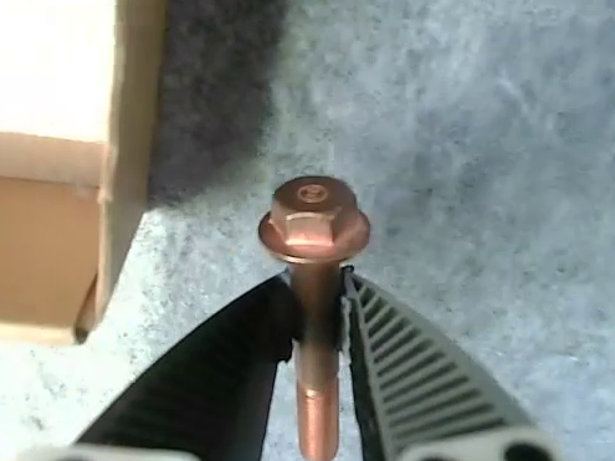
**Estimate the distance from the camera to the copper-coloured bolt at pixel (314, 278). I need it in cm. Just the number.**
11.6

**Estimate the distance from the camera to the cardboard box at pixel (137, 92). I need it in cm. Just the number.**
11.3

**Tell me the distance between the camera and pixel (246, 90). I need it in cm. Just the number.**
14.0

